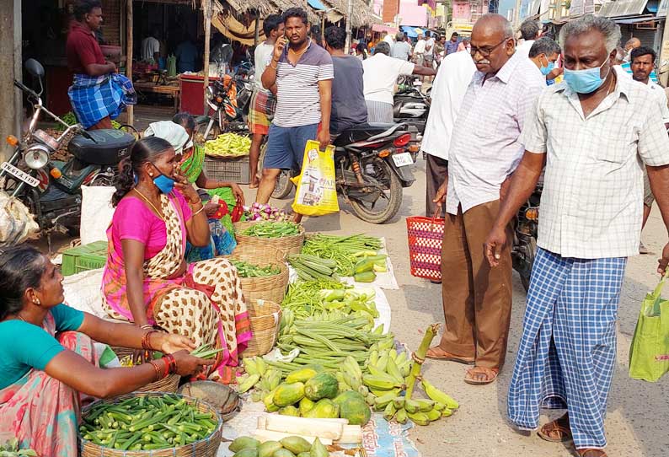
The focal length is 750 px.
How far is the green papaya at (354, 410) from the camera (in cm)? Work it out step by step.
Opposite edges: (337, 408), (370, 408)
Physical size ≈ 17.4 cm
Size in pixels = 370 - 337 = 33 px
Distance from the camera = focal length × physical size / size in pixels = 750 × 17.4 / 33 = 395.5 cm
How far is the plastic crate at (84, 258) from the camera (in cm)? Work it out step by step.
Opposite edges: (61, 263), (107, 252)
Physical size ≈ 34.8 cm
Size in pixels = √((107 - 61)² + (263 - 252)²) = 47 px
Distance from the camera = focal length × physical size / size in pixels = 750 × 34.8 / 47 = 555.3 cm
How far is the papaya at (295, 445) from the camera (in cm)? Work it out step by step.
Opposite edges: (284, 437), (309, 452)
Physical size ≈ 13.3 cm
Size in pixels = √((309 - 284)² + (452 - 437)²) = 29 px
Distance from the camera = focal length × physical size / size in pixels = 750 × 13.3 / 29 = 344.0 cm
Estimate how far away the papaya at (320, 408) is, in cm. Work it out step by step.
Opposite edges: (303, 414), (338, 414)
Physical size ≈ 18.5 cm
Size in pixels = 338 - 303 = 35 px
Distance from the camera = focal length × physical size / size in pixels = 750 × 18.5 / 35 = 396.4 cm
